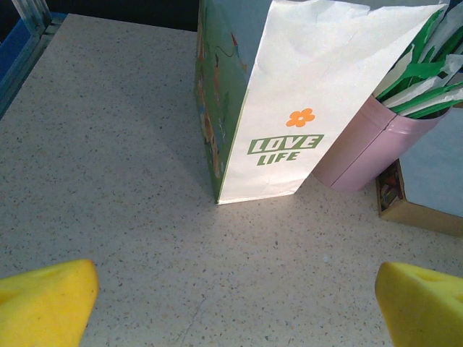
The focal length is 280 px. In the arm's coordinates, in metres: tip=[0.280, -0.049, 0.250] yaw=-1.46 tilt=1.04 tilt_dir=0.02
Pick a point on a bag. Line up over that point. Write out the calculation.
Bag: pixel (288, 69)
Spot straight below the gripper: (200, 324)
Error right in the picture ≈ 0.036 m
Error up in the picture ≈ 0.138 m
Picture right, in the arm's axes = (cos(yaw), sin(yaw)) = (cos(-1.46), sin(-1.46)) = (0.111, -0.994)
Picture up, in the arm's axes = (-sin(yaw), cos(yaw)) = (0.994, 0.111)
Move = error right × picture right + error up × picture up = 0.036 × (0.111, -0.994) + 0.138 × (0.994, 0.111) = (0.141, -0.020) m
New position = tip + move = (0.280, -0.049) + (0.141, -0.020) = (0.421, -0.069) m
Length of the move = √(0.141² + (-0.020)²) = 0.142 m
Lined up to begin with (within 0.02 m)? 0.142 ≥ 0.02, so no
